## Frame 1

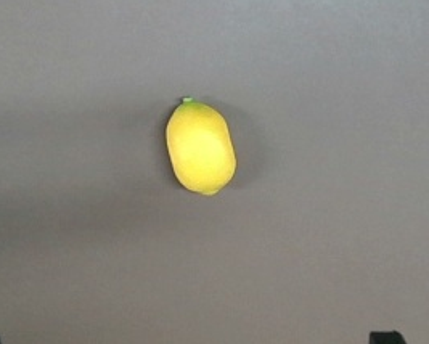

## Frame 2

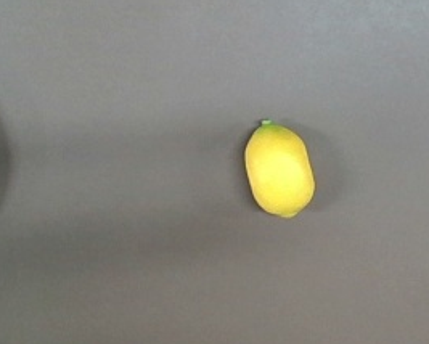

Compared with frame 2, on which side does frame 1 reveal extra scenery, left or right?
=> right
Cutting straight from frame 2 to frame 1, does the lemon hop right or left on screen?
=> left
